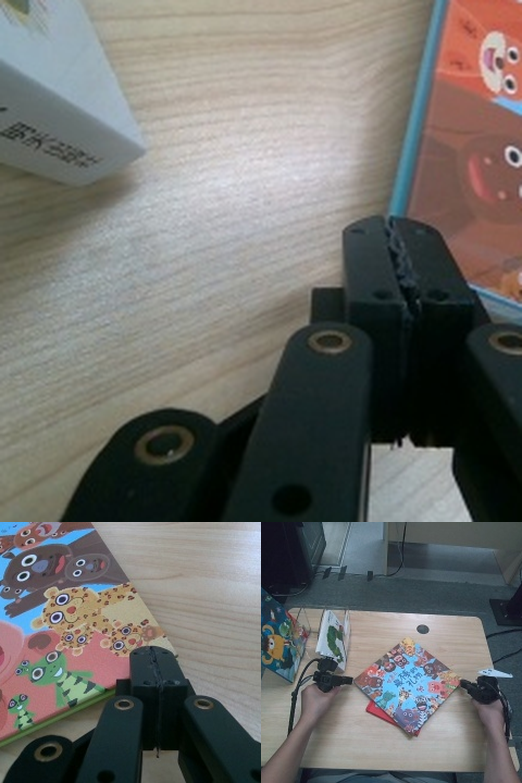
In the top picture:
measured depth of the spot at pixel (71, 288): 4.2 in
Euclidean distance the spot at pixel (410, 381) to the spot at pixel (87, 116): 2.6 in
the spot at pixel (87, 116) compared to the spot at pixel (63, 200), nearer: The spot at pixel (87, 116)
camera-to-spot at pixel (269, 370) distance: 4.4 in
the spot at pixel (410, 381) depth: 3.1 in
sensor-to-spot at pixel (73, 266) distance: 4.2 in
